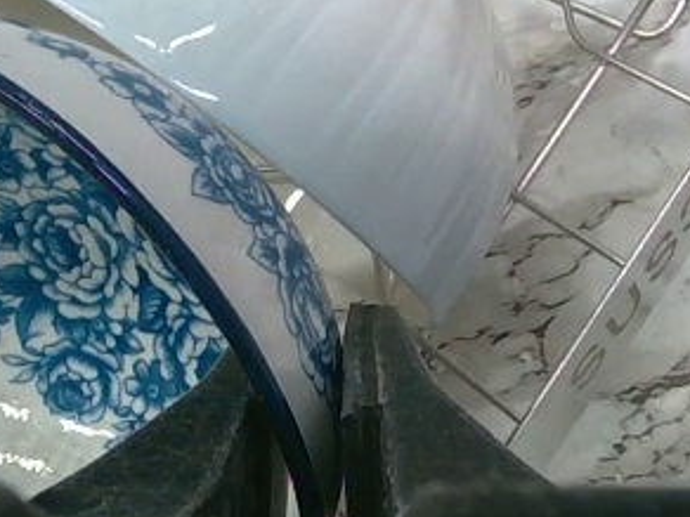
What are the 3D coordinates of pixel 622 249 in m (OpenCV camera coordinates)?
(0.071, -0.003, 0.237)

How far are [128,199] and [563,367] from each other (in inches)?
3.50

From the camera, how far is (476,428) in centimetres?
9.4

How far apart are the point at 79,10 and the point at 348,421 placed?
72 mm

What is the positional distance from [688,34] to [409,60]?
0.140m

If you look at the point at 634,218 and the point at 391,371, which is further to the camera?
the point at 634,218

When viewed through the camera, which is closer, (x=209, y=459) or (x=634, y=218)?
(x=209, y=459)

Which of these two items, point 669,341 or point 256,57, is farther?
point 669,341

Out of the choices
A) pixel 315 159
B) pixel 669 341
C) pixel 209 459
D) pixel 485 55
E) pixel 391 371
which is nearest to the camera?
pixel 209 459

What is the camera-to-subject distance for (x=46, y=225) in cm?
15.8

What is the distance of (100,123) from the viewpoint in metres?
0.099

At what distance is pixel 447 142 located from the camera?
147 millimetres

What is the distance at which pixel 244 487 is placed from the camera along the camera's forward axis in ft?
0.270

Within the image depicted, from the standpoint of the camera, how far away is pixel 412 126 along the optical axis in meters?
0.141

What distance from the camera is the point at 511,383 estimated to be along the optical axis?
0.781ft

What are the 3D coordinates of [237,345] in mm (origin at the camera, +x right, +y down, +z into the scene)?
(-11, 9, 98)

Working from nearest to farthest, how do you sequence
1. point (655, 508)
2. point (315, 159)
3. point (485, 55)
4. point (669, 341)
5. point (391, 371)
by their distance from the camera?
point (655, 508), point (391, 371), point (315, 159), point (485, 55), point (669, 341)

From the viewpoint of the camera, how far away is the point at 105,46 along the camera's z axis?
0.132 m

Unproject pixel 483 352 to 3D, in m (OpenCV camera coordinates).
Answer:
(0.036, 0.024, 0.244)

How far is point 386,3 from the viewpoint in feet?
0.463

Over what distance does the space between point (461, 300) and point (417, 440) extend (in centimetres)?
16.2

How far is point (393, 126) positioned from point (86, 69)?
0.049 meters

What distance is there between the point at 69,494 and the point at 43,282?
3.54 inches
